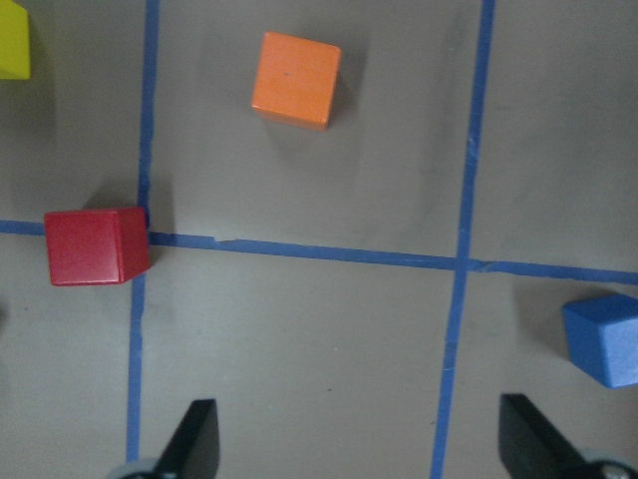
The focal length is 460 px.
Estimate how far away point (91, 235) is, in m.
0.295
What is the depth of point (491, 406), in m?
0.368
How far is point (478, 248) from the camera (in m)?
0.353
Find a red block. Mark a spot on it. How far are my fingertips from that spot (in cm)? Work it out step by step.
Where the fingertips would meet: at (355, 406), depth ≈ 16.0 cm
Red block: at (98, 246), depth ≈ 29.6 cm
Ahead = object depth - fingertip depth = 29.6 - 16.0 = 13.6 cm
Right of the fingertips ≈ -15.4 cm
Down from the fingertips ≈ -5.3 cm
Distance = sqrt(ahead^2 + right^2 + down^2) = sqrt(13.6^2 + (-15.4)^2 + (-5.3)^2) = 21.2 cm
